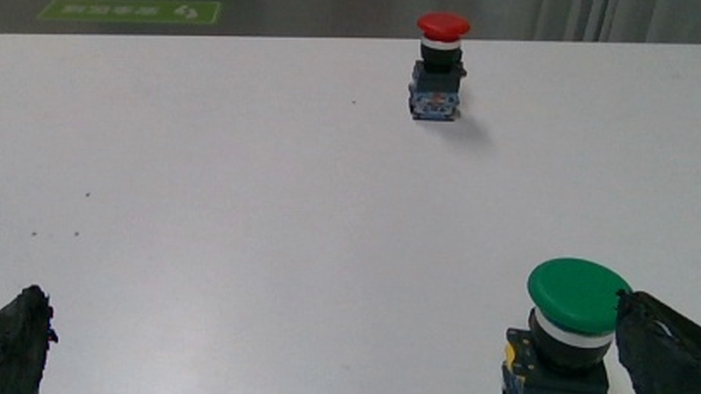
Q1. quick one: in the image, would the green button located at x=573, y=290 go down or up to get to the red button located at x=443, y=28?
A1. Up

Q2. What depth direction, closer to the camera or farther from it, takes the red button located at x=443, y=28 to the green button located at x=573, y=290?
A2. Closer

Q3. Camera stays still; the green button located at x=573, y=290 moves. Right or left to be horizontally centred?
A3. Left

